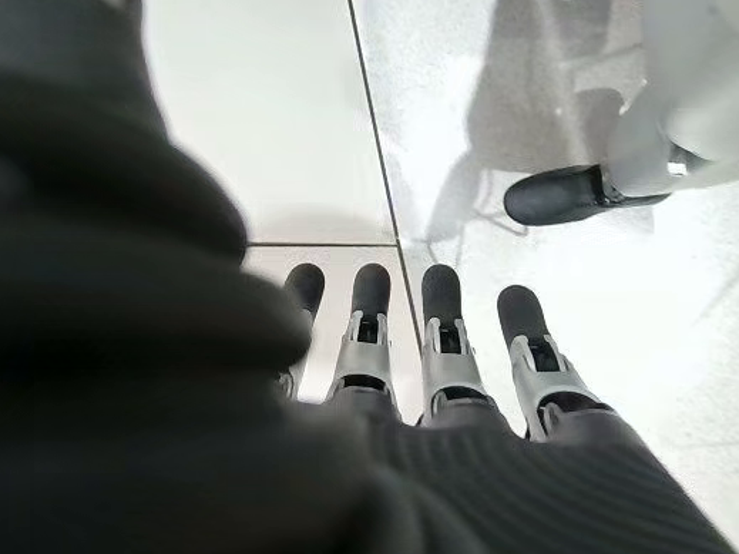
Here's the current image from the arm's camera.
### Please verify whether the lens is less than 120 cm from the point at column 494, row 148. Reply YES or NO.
YES.

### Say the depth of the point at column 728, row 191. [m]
Around 0.461 m.

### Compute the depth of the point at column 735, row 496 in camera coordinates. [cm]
Around 46.6 cm.

